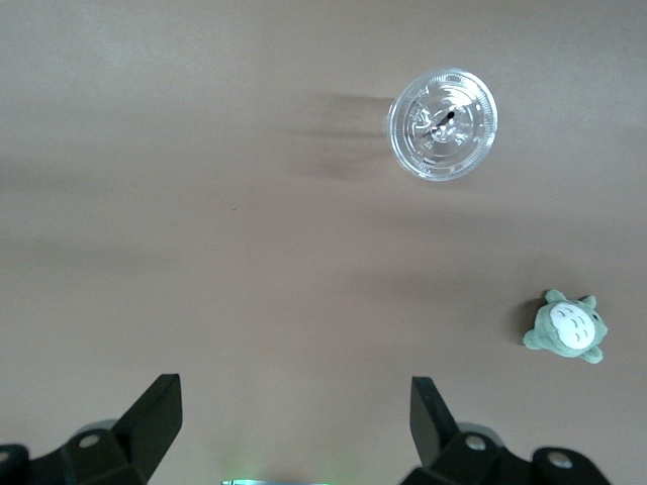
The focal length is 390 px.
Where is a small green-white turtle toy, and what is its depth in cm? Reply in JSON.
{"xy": [569, 328], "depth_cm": 52.1}
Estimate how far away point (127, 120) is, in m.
0.474
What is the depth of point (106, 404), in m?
0.596
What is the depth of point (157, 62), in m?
0.455
